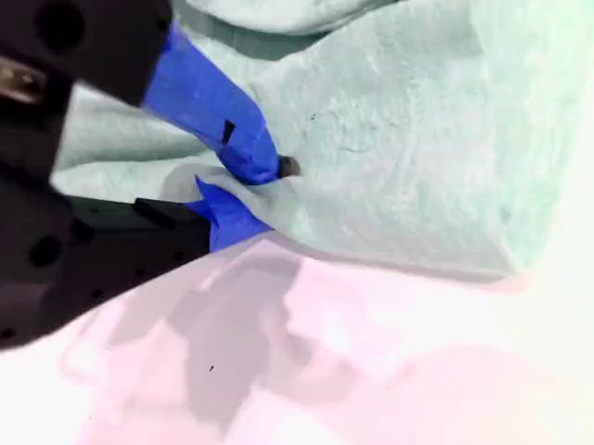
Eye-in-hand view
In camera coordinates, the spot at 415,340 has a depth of 0.115m.
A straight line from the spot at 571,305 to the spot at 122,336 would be 0.161m long.
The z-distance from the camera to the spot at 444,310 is 0.113m.
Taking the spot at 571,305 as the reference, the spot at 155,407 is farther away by 0.051m.
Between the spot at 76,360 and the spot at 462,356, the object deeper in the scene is the spot at 76,360.
